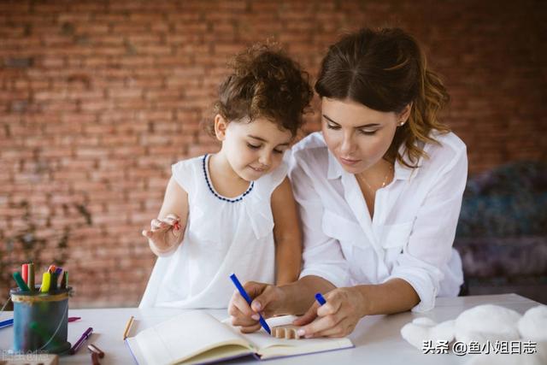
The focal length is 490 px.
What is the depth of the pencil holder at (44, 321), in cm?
92.5
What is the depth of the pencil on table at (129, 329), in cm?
109.5
